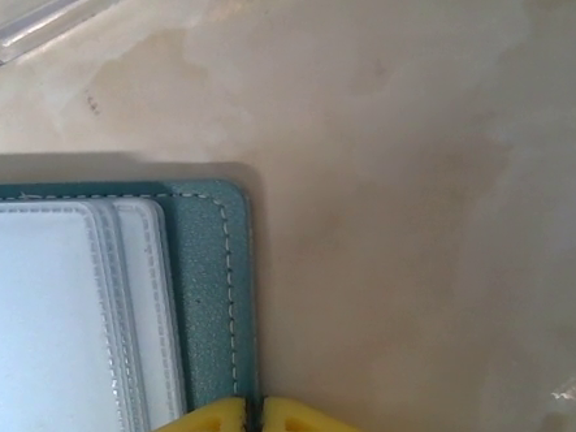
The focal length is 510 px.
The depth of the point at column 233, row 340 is 9.0 centimetres.
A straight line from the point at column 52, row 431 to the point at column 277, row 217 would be 6.4 centimetres long.
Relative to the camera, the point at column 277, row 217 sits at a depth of 8.7 centimetres.
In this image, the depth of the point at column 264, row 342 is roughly 9.2 centimetres.
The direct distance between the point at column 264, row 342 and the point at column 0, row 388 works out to 5.6 centimetres.
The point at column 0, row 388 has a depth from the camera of 9.9 centimetres.
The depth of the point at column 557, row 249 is 7.9 centimetres.
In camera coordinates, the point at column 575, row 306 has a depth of 8.1 centimetres.
